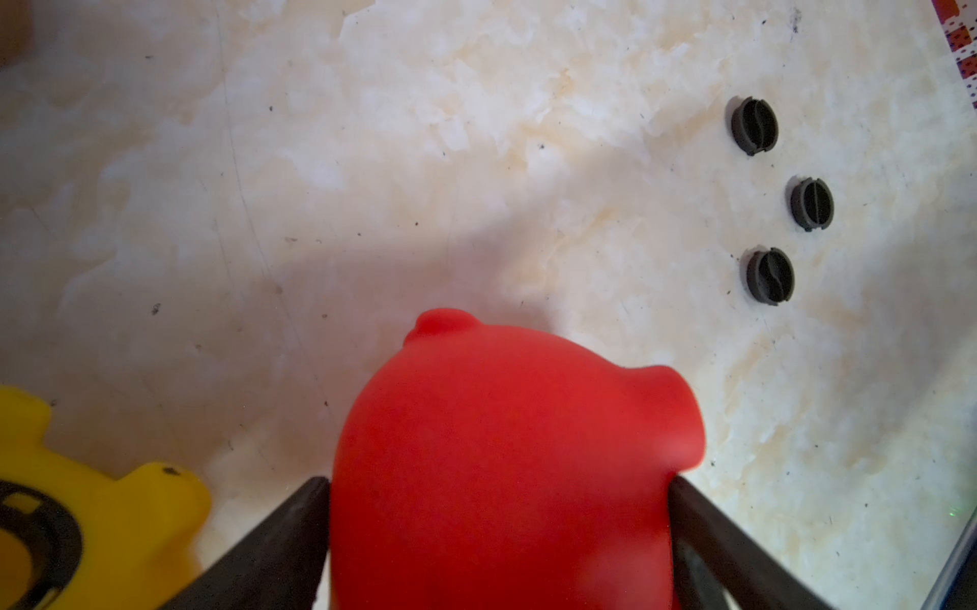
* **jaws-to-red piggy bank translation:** right by 0.2 in; up by 1.1 in; back by 0.4 in
